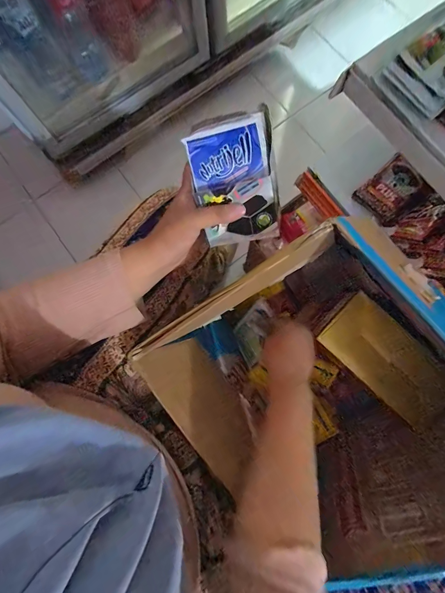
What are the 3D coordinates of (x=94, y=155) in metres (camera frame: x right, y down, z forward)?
(-0.398, -0.441, 0.915)

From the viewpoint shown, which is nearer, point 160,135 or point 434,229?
point 434,229

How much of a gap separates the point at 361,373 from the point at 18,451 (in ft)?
1.457

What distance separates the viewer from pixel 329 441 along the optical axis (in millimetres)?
533

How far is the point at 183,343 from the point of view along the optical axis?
43.8cm

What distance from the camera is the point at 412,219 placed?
463 mm

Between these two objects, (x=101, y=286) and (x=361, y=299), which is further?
(x=361, y=299)

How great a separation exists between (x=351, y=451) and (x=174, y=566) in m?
0.366

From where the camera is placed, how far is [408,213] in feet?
1.533

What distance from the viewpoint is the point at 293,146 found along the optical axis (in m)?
1.110

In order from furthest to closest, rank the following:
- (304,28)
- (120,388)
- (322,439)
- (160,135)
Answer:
(304,28), (160,135), (322,439), (120,388)

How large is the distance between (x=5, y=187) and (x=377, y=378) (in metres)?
1.139

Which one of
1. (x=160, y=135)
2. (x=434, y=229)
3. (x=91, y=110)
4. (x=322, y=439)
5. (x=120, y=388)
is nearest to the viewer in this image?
(x=120, y=388)

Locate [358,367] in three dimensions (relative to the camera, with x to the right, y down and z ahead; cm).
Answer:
(21.4, 11.2, 46.1)

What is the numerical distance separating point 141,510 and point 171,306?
248 mm

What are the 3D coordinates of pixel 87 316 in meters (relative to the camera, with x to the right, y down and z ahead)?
(-0.154, 0.023, 0.335)

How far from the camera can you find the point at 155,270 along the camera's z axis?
0.342 meters

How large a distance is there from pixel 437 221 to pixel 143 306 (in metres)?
0.445

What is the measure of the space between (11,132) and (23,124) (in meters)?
0.047

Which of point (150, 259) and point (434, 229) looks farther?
point (434, 229)

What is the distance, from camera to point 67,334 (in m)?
0.333

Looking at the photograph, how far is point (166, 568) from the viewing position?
0.204 meters

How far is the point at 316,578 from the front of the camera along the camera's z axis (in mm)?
256
